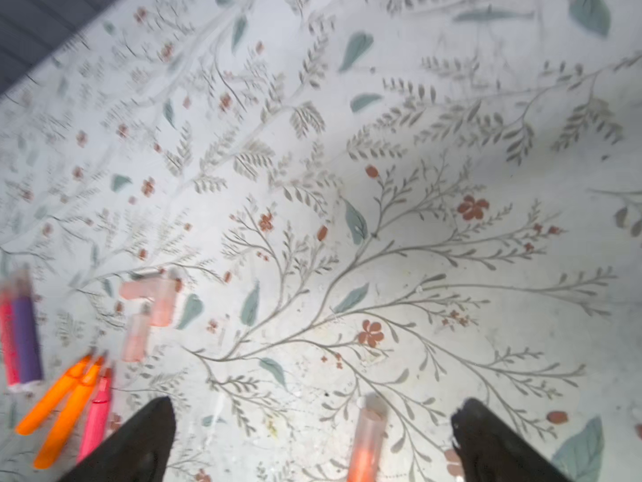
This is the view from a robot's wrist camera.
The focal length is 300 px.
Question: Would a gripper entering from the right border of the photo reach the pink pen at pixel (98, 411) sooner than one entering from the left border?
Answer: No

Question: Would rotating the camera to the right push the orange pen at pixel (63, 428) further from the centre of view?
Answer: Yes

